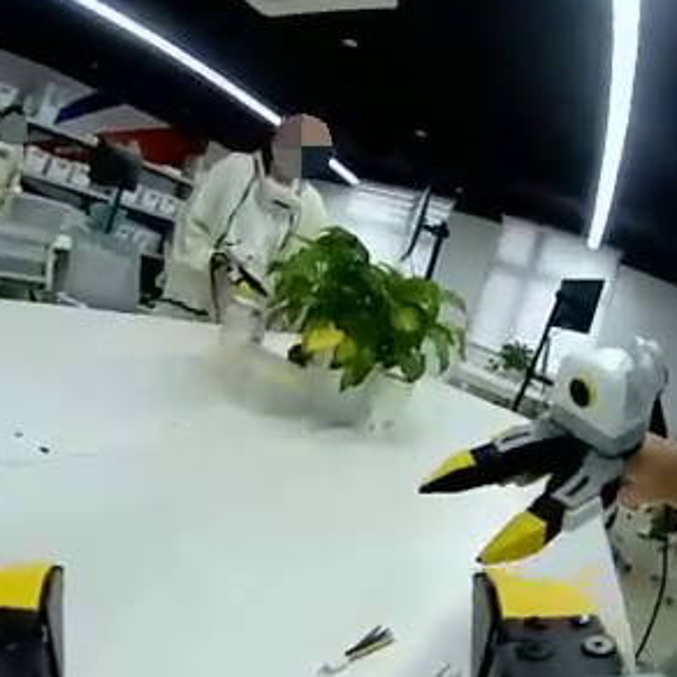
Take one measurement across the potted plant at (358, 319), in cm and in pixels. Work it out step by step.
Physical size ≈ 36.3 cm
Edges: (273, 270), (443, 369)
Apparent size = √((443 - 273)² + (369 - 270)²) = 197 px
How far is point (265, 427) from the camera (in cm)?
70.8
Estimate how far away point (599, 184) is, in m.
3.274
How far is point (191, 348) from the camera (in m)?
1.052
